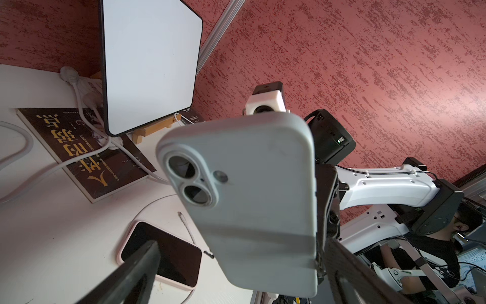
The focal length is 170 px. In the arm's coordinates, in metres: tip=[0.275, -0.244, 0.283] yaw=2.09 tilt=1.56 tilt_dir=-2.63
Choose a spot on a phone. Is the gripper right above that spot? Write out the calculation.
Phone: at (237, 166)
Where the gripper would land: (241, 247)
Gap right in the image ~ -0.034 m
Gap up in the image ~ 0.000 m
Image right, in the arm's axes = (cos(yaw), sin(yaw)) = (cos(2.09), sin(2.09)) = (-0.496, 0.868)
Image up, in the arm's axes = (-sin(yaw), cos(yaw)) = (-0.868, -0.496)
Move = gap right * image right + gap up * image up = -0.034 * (-0.496, 0.868) + 0.000 * (-0.868, -0.496) = (0.017, -0.030) m
Target = tip + move = (0.275, -0.244) + (0.017, -0.030) = (0.292, -0.274) m
Length of the move = sqrt(0.017**2 + (-0.030)**2) = 0.034 m
Lined up (within 0.02 m)? 0.034 >= 0.02, so no
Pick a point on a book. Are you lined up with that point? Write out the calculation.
Book: at (103, 173)
Where the gripper would land: (241, 247)
Gap right in the image ~ -0.138 m
Gap up in the image ~ 0.212 m
Image right, in the arm's axes = (cos(yaw), sin(yaw)) = (cos(2.09), sin(2.09)) = (-0.496, 0.868)
Image up, in the arm's axes = (-sin(yaw), cos(yaw)) = (-0.868, -0.496)
Move = gap right * image right + gap up * image up = -0.138 * (-0.496, 0.868) + 0.212 * (-0.868, -0.496) = (-0.116, -0.225) m
Target = tip + move = (0.275, -0.244) + (-0.116, -0.225) = (0.159, -0.469) m
Length of the move = sqrt((-0.116)**2 + (-0.225)**2) = 0.253 m
Lined up (within 0.02 m)? 0.253 >= 0.02, so no
